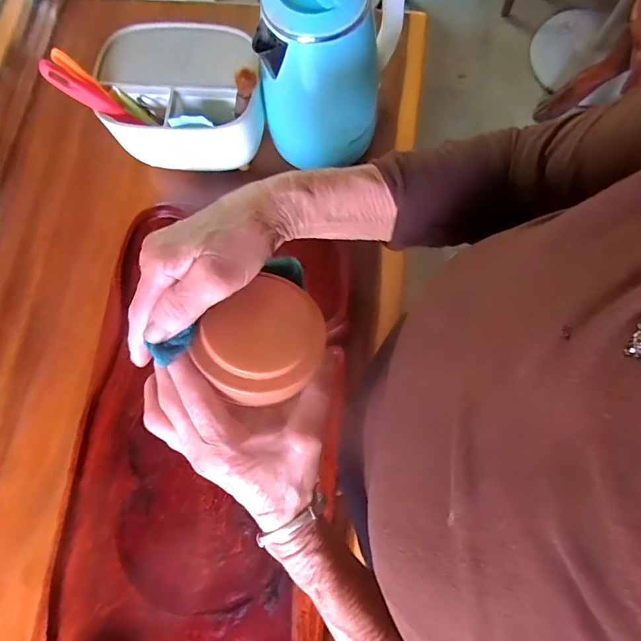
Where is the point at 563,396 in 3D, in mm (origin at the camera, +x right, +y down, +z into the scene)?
(97, 30, 173)

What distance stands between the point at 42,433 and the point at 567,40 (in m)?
1.812

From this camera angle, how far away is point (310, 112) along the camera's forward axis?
1.845 feet

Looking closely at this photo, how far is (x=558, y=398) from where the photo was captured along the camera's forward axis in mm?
174

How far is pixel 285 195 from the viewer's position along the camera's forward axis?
0.916 ft

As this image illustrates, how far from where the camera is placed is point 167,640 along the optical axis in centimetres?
45.7

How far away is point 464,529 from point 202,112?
23.20 inches

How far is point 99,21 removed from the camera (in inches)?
29.79

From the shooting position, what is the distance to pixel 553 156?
0.279 meters

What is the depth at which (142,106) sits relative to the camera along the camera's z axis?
0.576 m

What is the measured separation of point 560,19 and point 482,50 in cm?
27.3

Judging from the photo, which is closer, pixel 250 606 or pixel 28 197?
pixel 250 606

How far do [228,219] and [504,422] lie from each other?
0.192 m

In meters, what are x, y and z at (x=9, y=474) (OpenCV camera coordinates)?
(-0.414, 0.206, 0.578)

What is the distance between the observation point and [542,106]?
1.362 metres

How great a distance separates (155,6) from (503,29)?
1.193 metres

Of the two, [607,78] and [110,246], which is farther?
[607,78]

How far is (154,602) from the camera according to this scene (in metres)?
0.466

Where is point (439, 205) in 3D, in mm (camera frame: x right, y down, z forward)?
(85, -82, 310)

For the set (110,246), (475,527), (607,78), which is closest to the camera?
(475,527)

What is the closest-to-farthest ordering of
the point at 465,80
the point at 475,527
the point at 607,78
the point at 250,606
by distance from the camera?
the point at 475,527, the point at 250,606, the point at 607,78, the point at 465,80

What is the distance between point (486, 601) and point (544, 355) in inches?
4.14

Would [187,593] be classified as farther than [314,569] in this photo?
Yes
